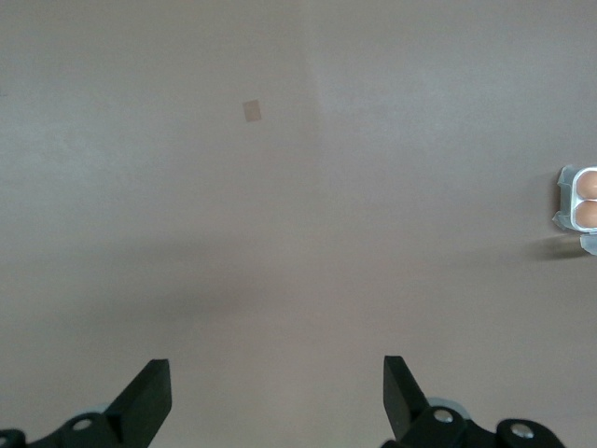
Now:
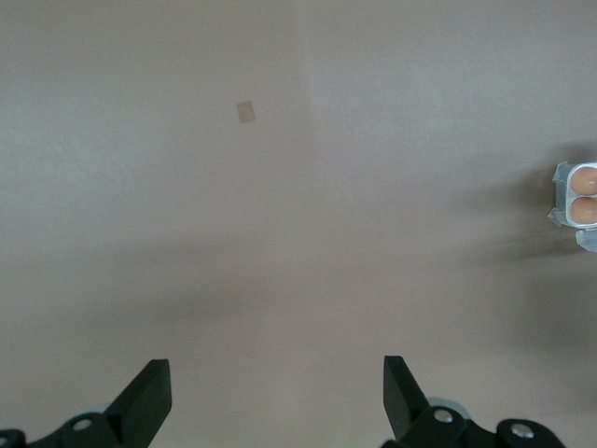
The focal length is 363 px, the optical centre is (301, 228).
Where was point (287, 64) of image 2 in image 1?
[294, 64]
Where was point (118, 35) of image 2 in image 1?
[126, 33]
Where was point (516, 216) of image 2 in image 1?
[521, 218]
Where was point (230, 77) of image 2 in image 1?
[237, 76]
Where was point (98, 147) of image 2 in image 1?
[103, 144]
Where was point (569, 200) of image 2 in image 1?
[574, 203]
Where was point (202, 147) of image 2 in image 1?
[208, 145]
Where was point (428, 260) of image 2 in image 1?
[432, 262]
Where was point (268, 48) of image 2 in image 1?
[275, 47]
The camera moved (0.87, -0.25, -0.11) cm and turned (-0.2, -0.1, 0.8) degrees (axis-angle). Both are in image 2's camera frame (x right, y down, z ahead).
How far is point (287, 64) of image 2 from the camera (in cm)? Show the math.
Same point in image 1: (294, 64)
Lens distortion: small
With the camera's turn undone = (294, 64) rotated by (0.2, 0.1, -0.8) degrees = (292, 63)
Parallax in x = 292 - 287 = 5 px, too small to triangulate
Estimated depth ~ 54.0 cm
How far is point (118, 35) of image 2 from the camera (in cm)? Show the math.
Same point in image 1: (126, 33)
Lens distortion: small
With the camera's turn undone = (126, 33) rotated by (0.2, 0.1, -0.8) degrees = (124, 34)
Parallax in x = 124 - 118 = 6 px, too small to triangulate
Estimated depth ~ 52.9 cm
